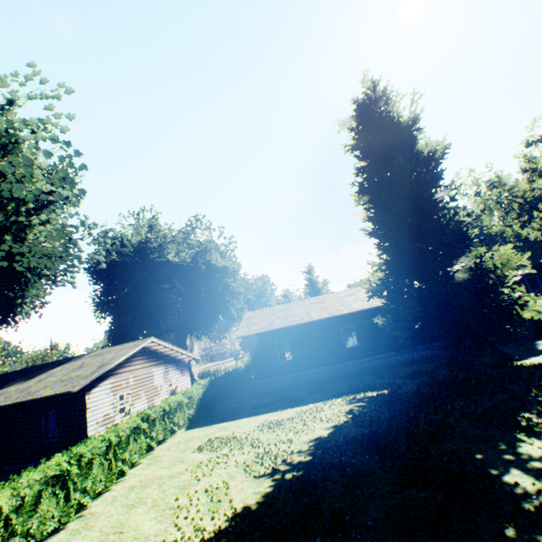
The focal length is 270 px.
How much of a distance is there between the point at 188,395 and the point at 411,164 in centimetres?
1982

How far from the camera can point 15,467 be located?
15039mm

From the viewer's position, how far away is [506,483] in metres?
5.79

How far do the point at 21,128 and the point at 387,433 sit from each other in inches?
667

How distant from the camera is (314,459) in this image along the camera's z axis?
8.67 metres

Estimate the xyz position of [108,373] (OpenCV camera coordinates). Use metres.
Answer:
(-9.85, 6.25, 16.45)

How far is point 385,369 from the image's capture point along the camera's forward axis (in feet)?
64.4

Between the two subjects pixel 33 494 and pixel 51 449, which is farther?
pixel 51 449

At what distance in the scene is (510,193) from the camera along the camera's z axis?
36000 millimetres

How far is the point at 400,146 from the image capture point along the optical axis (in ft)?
58.1

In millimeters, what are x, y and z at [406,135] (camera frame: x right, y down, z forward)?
(8581, -8528, 17109)

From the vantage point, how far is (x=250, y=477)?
845 cm

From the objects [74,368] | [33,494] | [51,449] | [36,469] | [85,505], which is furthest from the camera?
[74,368]

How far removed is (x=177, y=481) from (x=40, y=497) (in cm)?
376

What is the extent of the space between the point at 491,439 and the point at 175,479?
32.7 ft

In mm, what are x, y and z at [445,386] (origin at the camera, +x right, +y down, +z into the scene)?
(8228, 5439, 12750)

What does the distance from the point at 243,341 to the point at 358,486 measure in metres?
74.7

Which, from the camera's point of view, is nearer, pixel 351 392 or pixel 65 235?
pixel 65 235

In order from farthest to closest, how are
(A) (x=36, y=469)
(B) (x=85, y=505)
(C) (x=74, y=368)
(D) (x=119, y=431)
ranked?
(C) (x=74, y=368) → (D) (x=119, y=431) → (B) (x=85, y=505) → (A) (x=36, y=469)

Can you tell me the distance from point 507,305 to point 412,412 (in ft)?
29.6

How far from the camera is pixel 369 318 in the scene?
20359 millimetres

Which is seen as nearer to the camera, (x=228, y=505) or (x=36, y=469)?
(x=228, y=505)

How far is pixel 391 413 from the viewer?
36.3 ft
